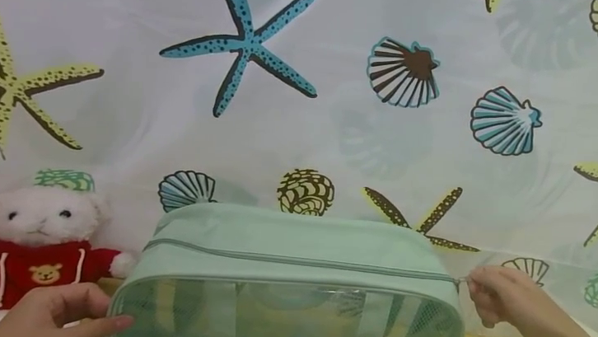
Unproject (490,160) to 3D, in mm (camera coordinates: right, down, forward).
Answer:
(261, -13, 564)

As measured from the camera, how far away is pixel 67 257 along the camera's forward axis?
2.154 feet

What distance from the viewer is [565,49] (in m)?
0.489

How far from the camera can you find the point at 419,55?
51.8cm

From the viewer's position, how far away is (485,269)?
484mm

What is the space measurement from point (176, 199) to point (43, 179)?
0.180 meters

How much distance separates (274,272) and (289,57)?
283 mm

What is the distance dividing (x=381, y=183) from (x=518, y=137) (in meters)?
0.199

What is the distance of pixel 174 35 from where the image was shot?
1.841ft

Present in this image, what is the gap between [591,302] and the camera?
644mm

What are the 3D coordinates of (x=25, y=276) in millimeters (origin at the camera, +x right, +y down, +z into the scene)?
(-346, 154, 630)

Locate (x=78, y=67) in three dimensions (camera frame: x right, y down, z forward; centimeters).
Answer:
(-26.2, -13.6, 58.1)

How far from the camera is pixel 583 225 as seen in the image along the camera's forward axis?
1.933 feet

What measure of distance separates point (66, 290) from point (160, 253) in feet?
0.280

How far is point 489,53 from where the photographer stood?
50.1 cm

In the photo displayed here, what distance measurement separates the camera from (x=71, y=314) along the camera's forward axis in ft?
1.515

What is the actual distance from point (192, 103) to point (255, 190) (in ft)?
0.517
